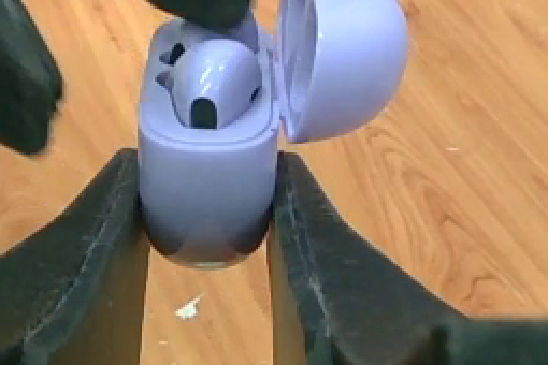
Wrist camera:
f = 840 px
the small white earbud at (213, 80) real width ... 1.3cm
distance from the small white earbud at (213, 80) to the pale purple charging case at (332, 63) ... 1.7cm
